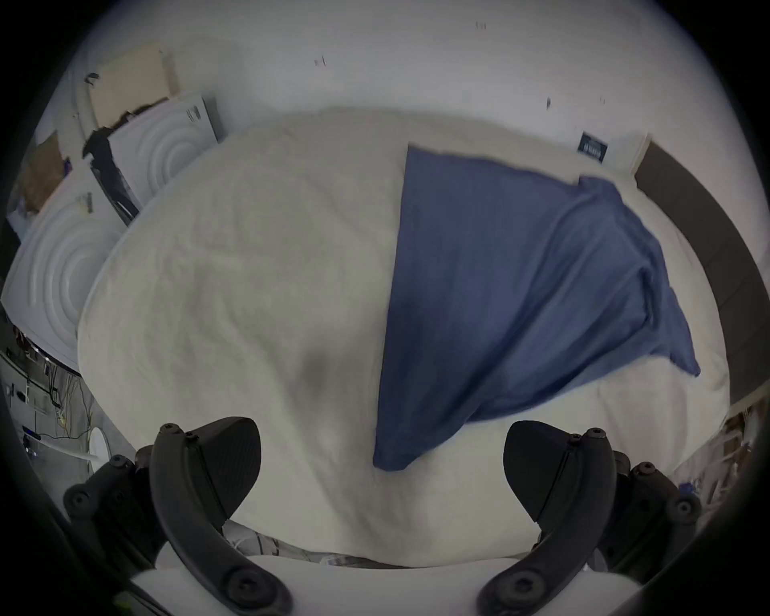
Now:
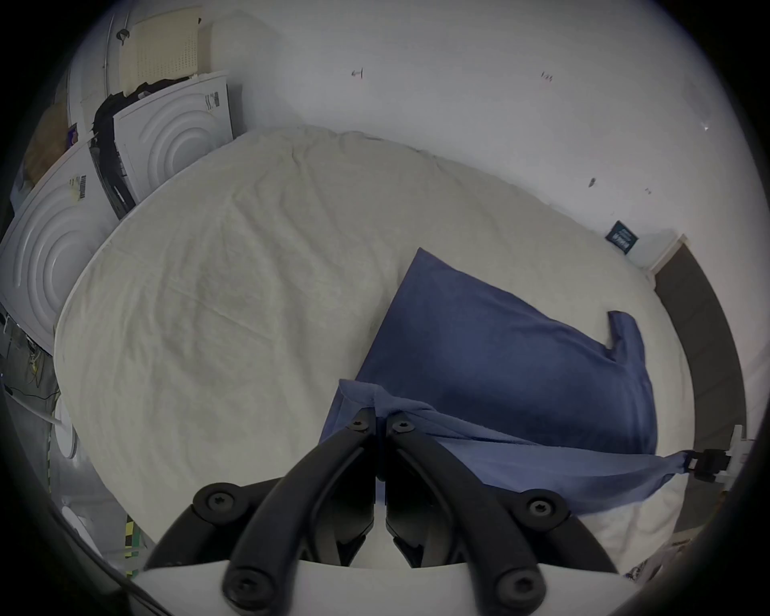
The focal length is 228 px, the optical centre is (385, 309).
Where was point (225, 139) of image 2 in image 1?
[211, 144]
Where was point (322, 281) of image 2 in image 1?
[342, 175]
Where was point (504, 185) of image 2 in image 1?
[470, 120]
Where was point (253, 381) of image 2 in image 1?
[299, 234]
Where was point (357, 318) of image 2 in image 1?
[375, 186]
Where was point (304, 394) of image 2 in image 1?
[347, 229]
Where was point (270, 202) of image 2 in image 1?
[280, 154]
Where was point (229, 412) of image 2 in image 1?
[279, 260]
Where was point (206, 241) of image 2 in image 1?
[232, 186]
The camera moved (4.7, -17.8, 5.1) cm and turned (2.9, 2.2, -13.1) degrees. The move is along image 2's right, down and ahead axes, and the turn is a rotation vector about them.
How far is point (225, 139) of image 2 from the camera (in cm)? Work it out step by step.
In image 1: (211, 144)
Lens distortion: too large to triangulate
Depth by eye ≈ 69.9 cm
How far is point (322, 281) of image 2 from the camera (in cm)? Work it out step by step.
In image 1: (342, 175)
Lens distortion: too large to triangulate
Depth by eye ≈ 28.8 cm
